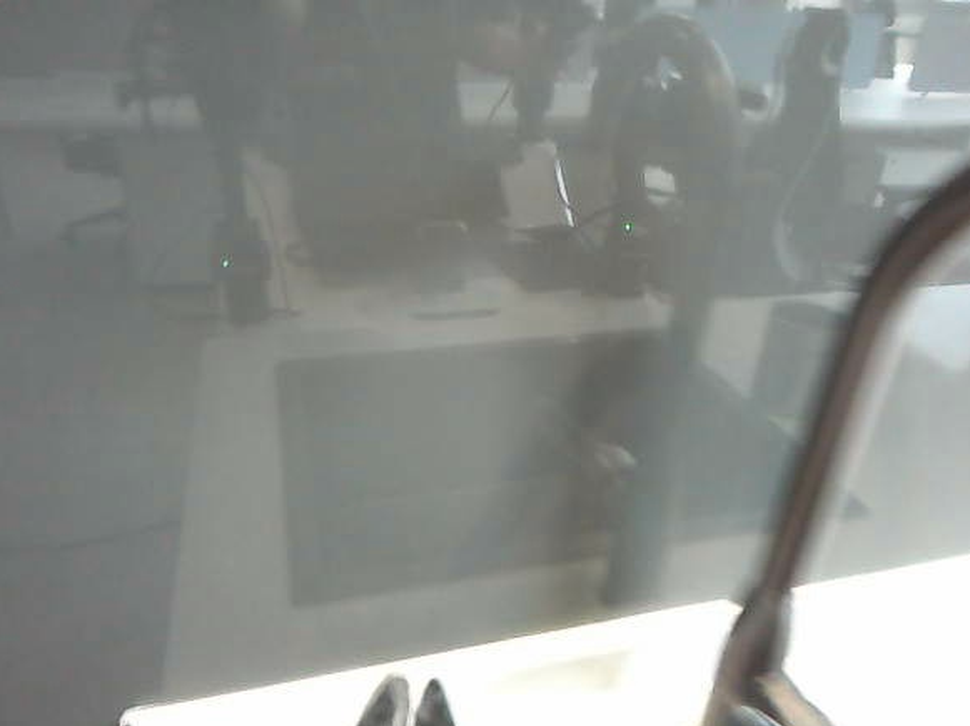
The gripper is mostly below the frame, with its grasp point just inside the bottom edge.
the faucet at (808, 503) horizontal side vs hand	Right
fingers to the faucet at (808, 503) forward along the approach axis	20.8 centimeters
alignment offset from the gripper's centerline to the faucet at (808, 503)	14.8 centimeters right and 12.2 centimeters down
